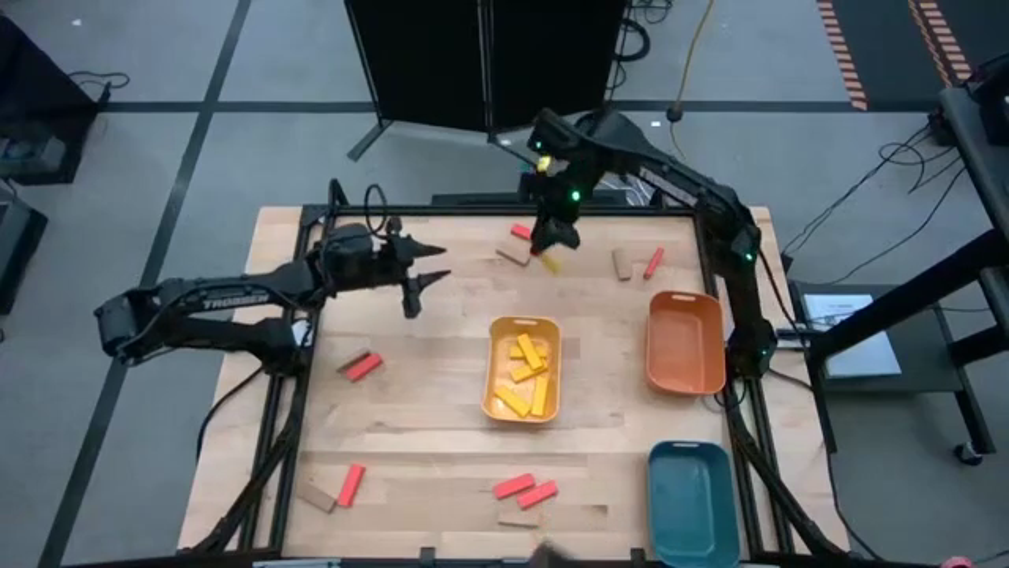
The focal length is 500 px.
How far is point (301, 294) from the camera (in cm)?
79.0
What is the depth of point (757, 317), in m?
0.867
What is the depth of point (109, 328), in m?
0.675
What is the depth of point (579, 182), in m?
0.789
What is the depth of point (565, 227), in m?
0.774
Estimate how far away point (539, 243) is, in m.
0.862
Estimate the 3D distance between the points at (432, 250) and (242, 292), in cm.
32.1
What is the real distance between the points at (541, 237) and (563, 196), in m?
0.082
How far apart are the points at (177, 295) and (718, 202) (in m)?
0.756
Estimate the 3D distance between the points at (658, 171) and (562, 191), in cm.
16.1
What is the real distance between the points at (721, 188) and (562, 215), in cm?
24.2
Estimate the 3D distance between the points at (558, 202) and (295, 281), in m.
0.437
